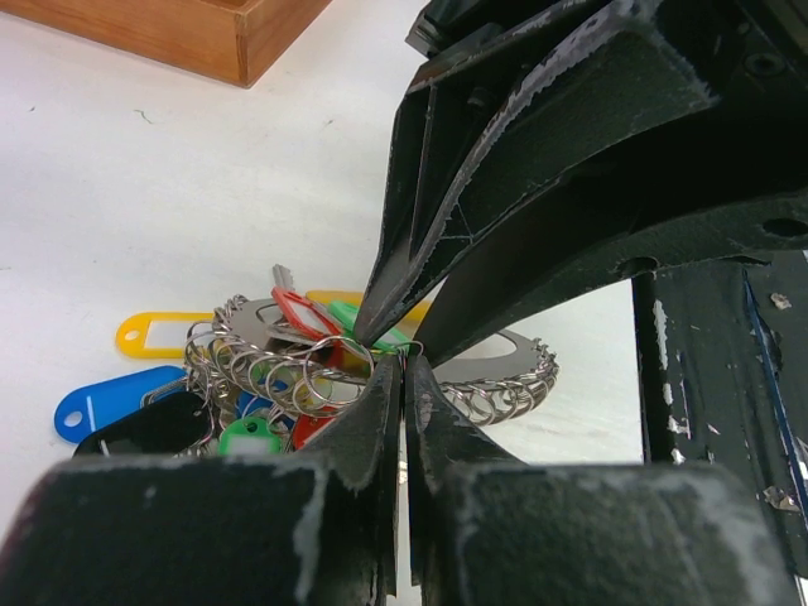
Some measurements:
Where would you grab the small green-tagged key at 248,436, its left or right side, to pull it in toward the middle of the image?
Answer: right
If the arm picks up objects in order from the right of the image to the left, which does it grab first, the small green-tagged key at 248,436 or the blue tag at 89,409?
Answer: the small green-tagged key
